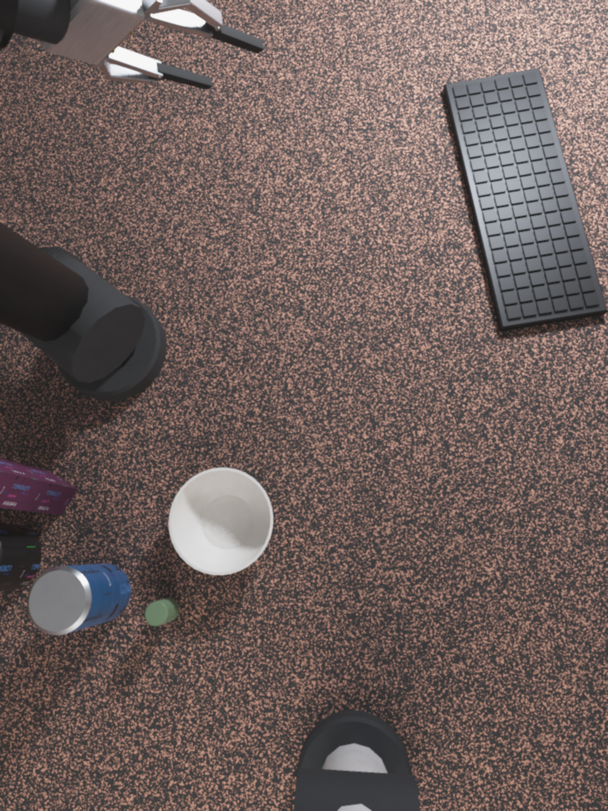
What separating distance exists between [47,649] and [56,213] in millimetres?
568

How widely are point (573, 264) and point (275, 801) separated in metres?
0.712

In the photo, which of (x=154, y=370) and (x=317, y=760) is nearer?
(x=317, y=760)

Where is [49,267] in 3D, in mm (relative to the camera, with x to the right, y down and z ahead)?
(-232, -126, 557)

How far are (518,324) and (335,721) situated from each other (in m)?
0.499

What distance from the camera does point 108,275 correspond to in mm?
819

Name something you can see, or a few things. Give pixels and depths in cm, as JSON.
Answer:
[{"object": "cylinder", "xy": [161, 611], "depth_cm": 66.8}, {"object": "keyboard", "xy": [522, 201], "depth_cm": 78.2}]

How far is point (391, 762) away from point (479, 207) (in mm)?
655

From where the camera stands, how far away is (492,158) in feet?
2.622

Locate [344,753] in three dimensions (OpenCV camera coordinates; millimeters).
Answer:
(41, 347, 610)

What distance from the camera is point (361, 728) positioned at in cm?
63.9

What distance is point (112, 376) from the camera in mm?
748

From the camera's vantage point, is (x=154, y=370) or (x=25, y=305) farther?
(x=154, y=370)

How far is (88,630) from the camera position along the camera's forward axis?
715mm

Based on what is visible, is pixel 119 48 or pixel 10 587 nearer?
pixel 119 48

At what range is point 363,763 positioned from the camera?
22.97 inches

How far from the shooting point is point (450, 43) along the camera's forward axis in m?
0.864

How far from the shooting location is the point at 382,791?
497 mm
